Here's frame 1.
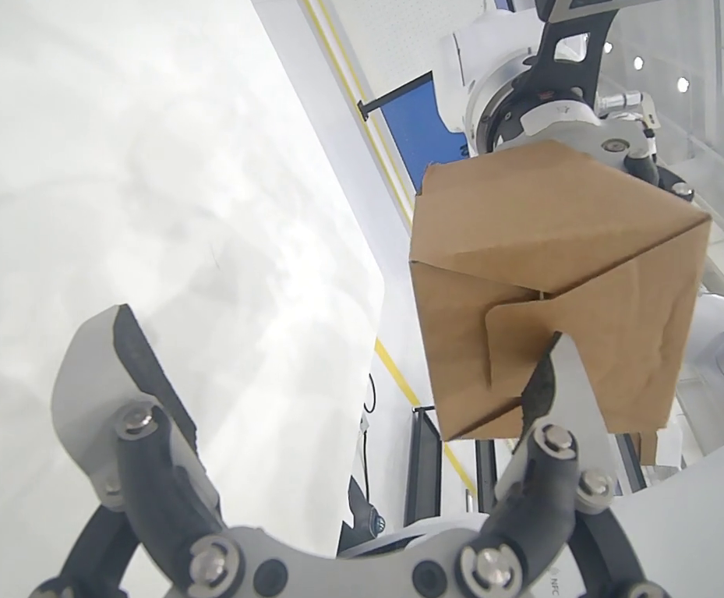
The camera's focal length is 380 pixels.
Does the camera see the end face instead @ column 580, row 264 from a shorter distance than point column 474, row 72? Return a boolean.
True
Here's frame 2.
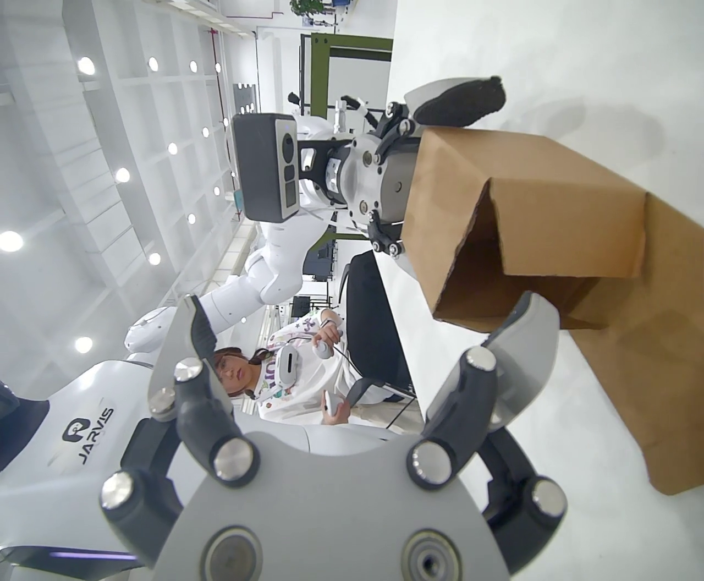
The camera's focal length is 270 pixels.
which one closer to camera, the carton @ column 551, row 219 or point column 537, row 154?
The carton @ column 551, row 219
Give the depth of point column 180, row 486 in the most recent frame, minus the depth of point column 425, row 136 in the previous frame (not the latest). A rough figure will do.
-2.59 m
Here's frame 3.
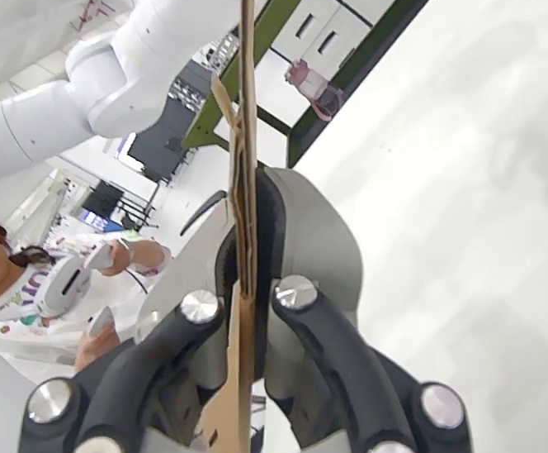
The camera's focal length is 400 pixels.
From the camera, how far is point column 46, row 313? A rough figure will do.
0.86 m
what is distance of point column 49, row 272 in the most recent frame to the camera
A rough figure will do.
0.91 m
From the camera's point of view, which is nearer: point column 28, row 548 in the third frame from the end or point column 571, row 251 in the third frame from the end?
Point column 571, row 251 in the third frame from the end
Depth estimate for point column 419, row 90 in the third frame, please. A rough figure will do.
0.45 m
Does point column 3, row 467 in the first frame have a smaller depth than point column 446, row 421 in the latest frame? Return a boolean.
False
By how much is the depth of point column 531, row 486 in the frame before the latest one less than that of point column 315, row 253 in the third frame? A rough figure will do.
0.04 m
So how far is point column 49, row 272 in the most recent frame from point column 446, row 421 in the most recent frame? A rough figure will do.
1.02 m
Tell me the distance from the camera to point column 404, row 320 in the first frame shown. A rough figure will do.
2.58 m
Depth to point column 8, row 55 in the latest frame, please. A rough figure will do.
5.60 m
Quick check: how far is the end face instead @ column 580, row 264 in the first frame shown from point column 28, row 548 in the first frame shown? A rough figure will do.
0.26 m
